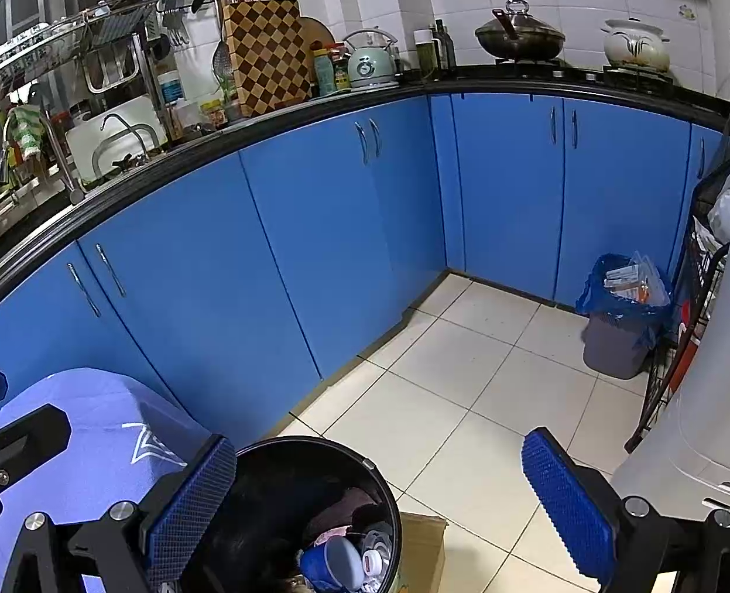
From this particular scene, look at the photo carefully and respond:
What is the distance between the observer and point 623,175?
2.514 feet

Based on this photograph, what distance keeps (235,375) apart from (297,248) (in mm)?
342

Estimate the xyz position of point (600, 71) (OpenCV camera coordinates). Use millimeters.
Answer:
(834, -855, 909)

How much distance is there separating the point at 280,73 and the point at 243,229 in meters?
0.707

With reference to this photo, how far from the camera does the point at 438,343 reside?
116.5 centimetres

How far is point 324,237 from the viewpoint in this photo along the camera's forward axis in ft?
2.992

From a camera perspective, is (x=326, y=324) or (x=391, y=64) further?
(x=391, y=64)

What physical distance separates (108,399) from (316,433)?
0.699 meters

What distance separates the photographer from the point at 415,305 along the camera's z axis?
4.446 feet

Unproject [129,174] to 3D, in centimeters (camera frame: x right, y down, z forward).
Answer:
(-45.9, -24.9, 56.5)

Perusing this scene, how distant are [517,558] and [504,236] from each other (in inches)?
39.32

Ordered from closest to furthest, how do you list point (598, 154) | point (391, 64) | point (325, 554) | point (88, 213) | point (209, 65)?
point (325, 554) < point (88, 213) < point (598, 154) < point (209, 65) < point (391, 64)

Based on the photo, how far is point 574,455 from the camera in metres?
0.724

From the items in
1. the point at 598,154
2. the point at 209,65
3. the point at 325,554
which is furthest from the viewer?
the point at 209,65

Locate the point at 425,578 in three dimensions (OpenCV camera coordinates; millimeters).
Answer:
(81, 384, 377)

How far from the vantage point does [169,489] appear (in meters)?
0.072

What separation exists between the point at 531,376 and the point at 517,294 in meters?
0.412

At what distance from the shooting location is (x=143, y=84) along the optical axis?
33.27 inches

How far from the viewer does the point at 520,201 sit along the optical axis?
41.78 inches

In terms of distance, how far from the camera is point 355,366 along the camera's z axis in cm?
115.0

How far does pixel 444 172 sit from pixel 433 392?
2.471ft

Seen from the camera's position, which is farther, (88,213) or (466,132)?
(466,132)
